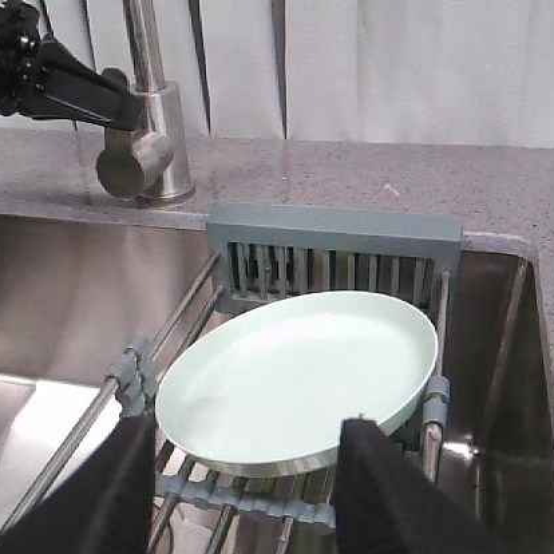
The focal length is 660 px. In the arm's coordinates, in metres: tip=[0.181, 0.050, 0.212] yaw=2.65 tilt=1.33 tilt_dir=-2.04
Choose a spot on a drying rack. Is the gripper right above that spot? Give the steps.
Drying rack: at (274, 253)
Where the gripper would land: below the image
Error right in the image ≈ 0.014 m
Error up in the image ≈ 0.375 m
Image right, in the arm's axes = (cos(yaw), sin(yaw)) = (cos(2.65), sin(2.65)) = (-0.882, 0.472)
Image up, in the arm's axes = (-sin(yaw), cos(yaw)) = (-0.472, -0.882)
Move = error right × image right + error up × image up = 0.014 × (-0.882, 0.472) + 0.375 × (-0.472, -0.882) = (-0.189, -0.324) m
New position = tip + move = (0.181, 0.050) + (-0.189, -0.324) = (-0.008, -0.274) m
Distance to move = √((-0.189)² + (-0.324)²) = 0.375 m
Lined up (within 0.02 m)? 0.375 ≥ 0.02, so no
